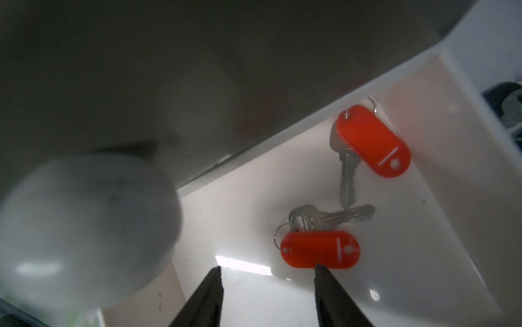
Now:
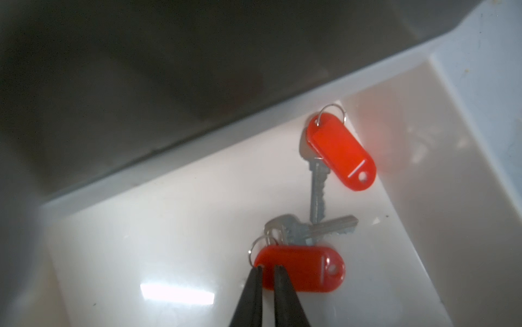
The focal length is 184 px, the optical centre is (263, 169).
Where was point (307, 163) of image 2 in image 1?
[338, 153]
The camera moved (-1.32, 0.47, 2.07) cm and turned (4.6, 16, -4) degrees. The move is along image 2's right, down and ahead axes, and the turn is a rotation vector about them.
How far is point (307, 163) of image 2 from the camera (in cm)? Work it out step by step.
Match in image 1: (338, 153)
Lens distortion: small
Without the rotation = (338, 153) rotated by (-4.6, -16, 4) degrees = (283, 172)
Disparity in x = 283 - 307 = -24 px
Pixels from centre = 283 - 263 = 20 px
Depth = (focal length * move right - pixels from centre * move ahead) / disparity = (184 * (-1.32) - 20 * 2.07) / (-24) = (-242.88 - 41.4) / (-24) = -284.28 / (-24) = 11.8 cm
